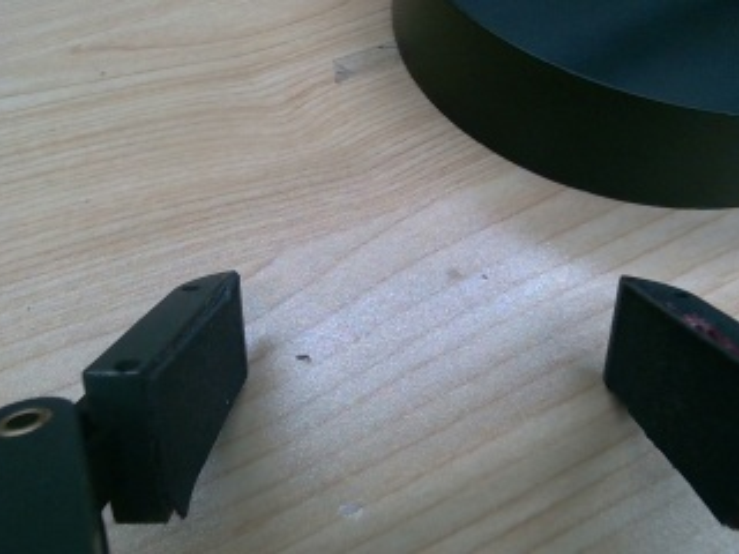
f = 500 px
- quick q: pixel [675, 109] farther from cam than pixel [680, 195]? Return a boolean.
- false
- By how much does the camera's distance to pixel [317, 231] exceed its distance to pixel [449, 485]? (in cm)
- 2.5 centimetres
- Give me the depth of pixel [601, 310]. (in cm)
- 11.9 centimetres
- I need the actual distance from pixel [562, 428] to pixel [84, 280], not the on-screen one. (in cm)
- 11.6 centimetres
- Pixel [84, 280] — depth? (in cm)
- 12.1 centimetres
- Pixel [562, 428] is how far from the camera? (in cm)
- 10.7 centimetres
- I want to know how far pixel [680, 195] is from pixel [601, 310]. (in cm)
- 3.9 centimetres
